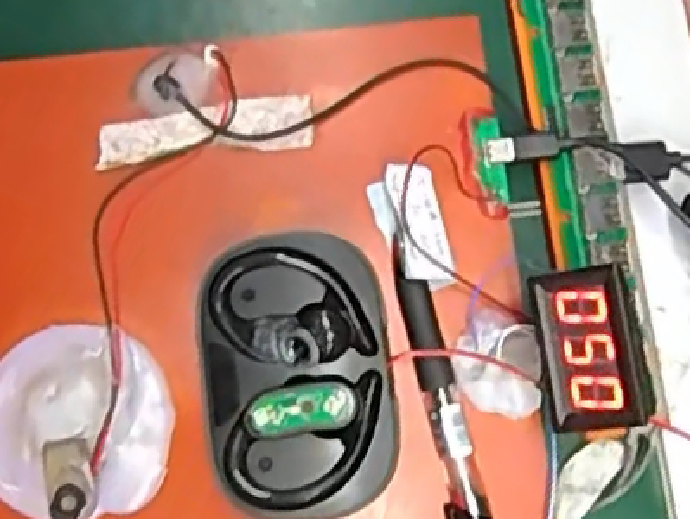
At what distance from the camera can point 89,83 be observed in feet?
1.151

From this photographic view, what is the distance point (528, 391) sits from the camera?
1.094 ft

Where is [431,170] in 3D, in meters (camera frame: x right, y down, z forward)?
(0.030, -0.031, 0.348)

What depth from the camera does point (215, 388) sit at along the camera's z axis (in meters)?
0.310

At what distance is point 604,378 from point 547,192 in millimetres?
85

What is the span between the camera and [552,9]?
0.357m

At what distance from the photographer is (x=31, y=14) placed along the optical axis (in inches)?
15.02

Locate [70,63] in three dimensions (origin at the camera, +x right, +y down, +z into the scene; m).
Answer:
(-0.097, -0.069, 0.351)

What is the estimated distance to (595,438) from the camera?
0.346 m

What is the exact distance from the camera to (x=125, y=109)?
0.350 metres

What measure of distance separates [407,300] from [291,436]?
0.062 meters

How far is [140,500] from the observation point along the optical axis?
330mm

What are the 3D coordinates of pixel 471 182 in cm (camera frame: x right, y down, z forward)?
(4.5, -2.7, 34.9)

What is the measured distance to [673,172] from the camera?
1.171ft

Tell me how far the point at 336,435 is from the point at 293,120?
11.3 cm

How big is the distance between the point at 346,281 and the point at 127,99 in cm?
10.5

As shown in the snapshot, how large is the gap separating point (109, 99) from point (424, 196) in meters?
0.116
